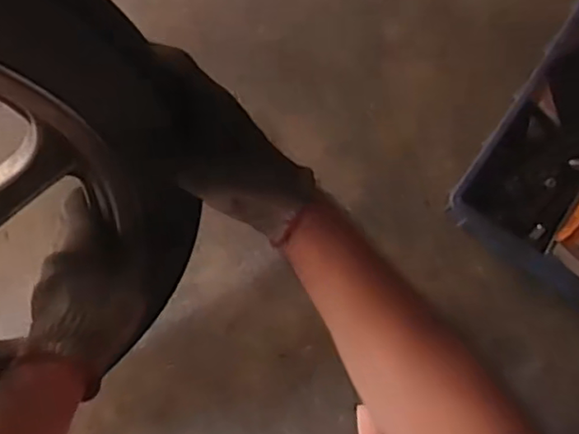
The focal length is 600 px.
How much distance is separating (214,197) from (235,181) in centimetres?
1.7

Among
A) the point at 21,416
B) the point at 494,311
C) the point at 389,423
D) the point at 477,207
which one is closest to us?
the point at 21,416

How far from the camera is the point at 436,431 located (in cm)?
39.4

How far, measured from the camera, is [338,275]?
0.413m

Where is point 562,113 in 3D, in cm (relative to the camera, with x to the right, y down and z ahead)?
(34.0, -12.9, 73.7)

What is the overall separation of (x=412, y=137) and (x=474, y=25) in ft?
0.521

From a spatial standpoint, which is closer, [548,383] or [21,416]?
[21,416]

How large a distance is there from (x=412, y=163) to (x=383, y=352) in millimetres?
367

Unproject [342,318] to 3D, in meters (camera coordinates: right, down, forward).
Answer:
(0.037, 0.070, 0.422)

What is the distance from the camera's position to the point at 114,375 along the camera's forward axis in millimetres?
717

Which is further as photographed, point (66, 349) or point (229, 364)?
point (229, 364)

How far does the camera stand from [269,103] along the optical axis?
2.538 feet

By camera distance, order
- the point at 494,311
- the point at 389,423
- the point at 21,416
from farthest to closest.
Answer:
the point at 494,311, the point at 389,423, the point at 21,416

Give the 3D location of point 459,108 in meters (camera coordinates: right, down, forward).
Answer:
(0.211, -0.134, 0.736)

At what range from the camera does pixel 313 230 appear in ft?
1.357

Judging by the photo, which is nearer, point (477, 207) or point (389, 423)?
point (389, 423)

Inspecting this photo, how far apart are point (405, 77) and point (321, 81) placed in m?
0.106

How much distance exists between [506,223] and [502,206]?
2.1 cm

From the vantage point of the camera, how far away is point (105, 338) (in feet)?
1.371

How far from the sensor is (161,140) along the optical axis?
374 millimetres

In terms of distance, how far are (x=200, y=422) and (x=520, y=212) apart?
443 millimetres

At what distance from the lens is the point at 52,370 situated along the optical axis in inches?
15.37

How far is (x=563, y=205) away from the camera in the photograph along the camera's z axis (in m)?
0.699
